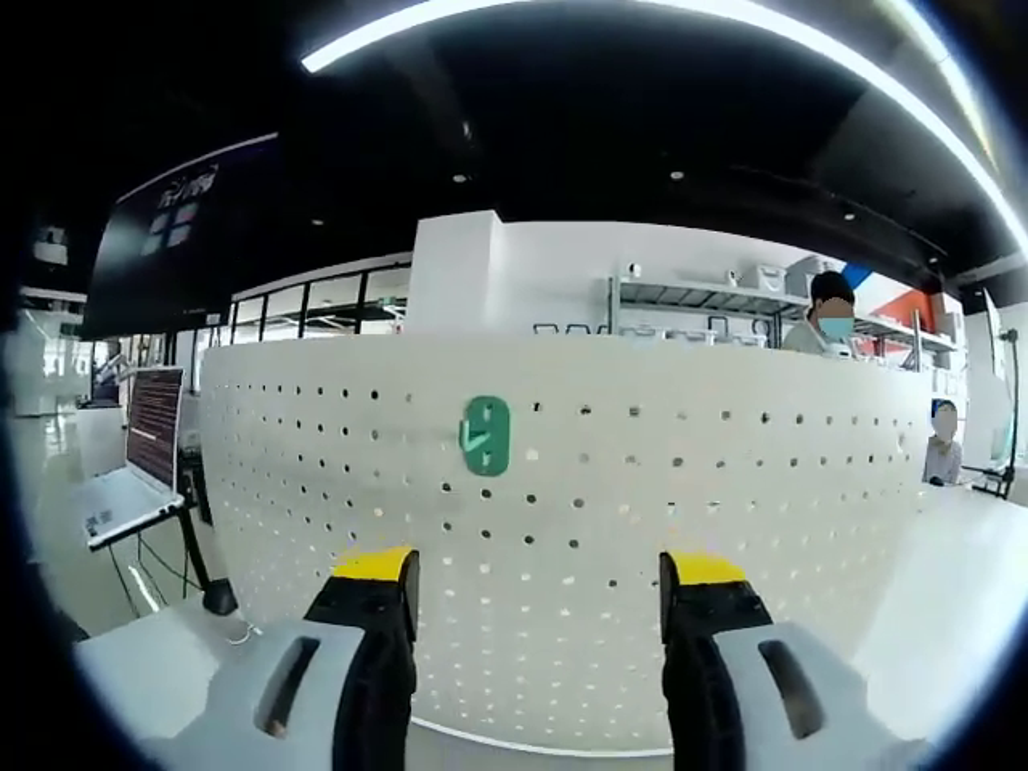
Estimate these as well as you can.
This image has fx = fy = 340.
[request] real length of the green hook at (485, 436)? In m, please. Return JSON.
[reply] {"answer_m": 0.044}
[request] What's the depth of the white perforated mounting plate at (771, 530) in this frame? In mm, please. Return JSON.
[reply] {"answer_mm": 156}
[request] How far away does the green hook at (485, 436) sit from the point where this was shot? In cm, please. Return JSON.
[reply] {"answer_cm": 18.2}
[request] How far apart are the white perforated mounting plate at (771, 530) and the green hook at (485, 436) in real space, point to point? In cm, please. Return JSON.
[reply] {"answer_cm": 18.2}
